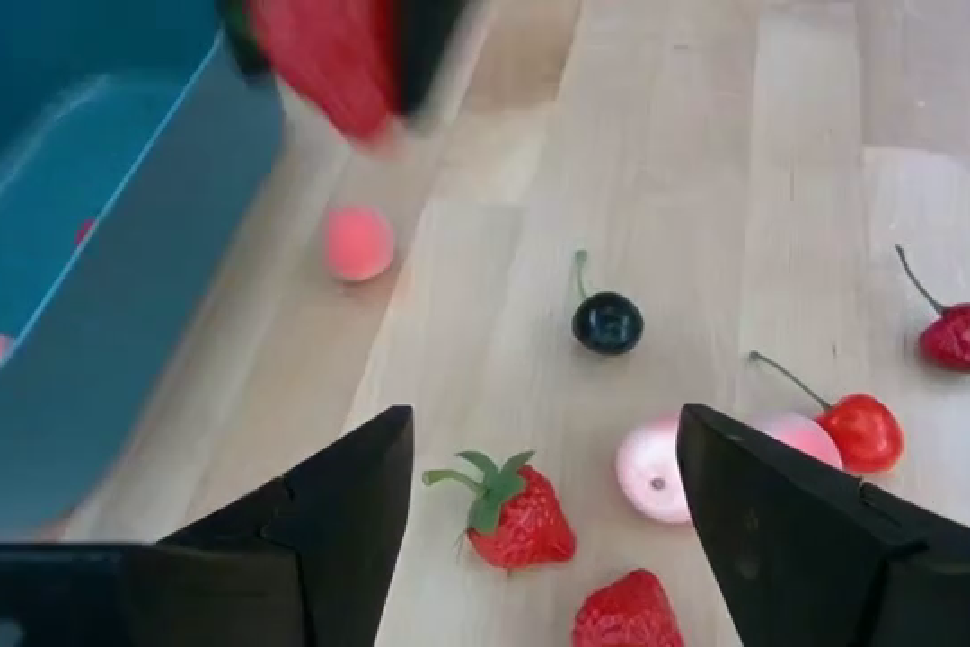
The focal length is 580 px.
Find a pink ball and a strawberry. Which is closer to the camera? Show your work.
Pink ball: pixel (358, 232), depth ≈ 24.0 cm
Strawberry: pixel (518, 531), depth ≈ 17.4 cm
Depths: 17.4 < 24.0
Closer to the camera: strawberry
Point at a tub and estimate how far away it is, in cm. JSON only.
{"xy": [83, 115], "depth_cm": 32.6}
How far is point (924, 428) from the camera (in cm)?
19.9
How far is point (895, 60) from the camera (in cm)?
27.7
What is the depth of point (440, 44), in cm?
10.5
